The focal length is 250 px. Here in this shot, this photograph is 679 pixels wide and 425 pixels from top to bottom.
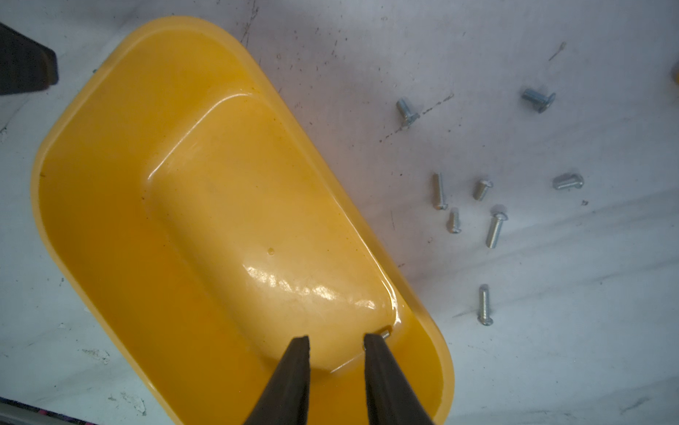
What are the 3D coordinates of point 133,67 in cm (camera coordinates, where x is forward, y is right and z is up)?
(12.7, -10.9, 7.1)

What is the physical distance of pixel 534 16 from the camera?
0.152 m

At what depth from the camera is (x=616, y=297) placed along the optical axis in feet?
0.566

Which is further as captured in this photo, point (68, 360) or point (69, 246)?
point (68, 360)

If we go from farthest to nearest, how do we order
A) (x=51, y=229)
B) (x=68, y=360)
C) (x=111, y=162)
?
(x=68, y=360)
(x=111, y=162)
(x=51, y=229)

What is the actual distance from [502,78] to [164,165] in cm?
25.3

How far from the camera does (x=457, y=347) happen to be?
191 millimetres

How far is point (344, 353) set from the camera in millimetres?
201

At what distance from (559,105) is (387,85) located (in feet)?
0.355

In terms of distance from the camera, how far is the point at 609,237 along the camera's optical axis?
0.167 meters

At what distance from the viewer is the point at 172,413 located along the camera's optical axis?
15.0 cm

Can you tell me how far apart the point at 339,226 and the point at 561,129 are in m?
0.156

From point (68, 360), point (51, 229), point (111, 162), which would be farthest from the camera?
point (68, 360)

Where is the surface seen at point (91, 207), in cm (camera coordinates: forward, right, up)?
(16.3, -16.9, 0.3)

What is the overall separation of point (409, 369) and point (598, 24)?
22.9 cm

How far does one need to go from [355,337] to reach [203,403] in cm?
11.4

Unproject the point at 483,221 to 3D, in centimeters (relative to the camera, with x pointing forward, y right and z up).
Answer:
(17.5, 10.0, -0.6)

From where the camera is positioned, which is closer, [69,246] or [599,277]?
[69,246]

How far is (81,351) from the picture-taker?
0.787ft

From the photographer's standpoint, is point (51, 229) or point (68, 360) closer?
point (51, 229)

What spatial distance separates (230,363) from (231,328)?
0.024 m

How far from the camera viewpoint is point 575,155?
161 mm

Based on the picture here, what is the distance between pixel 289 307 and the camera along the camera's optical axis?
20.1cm
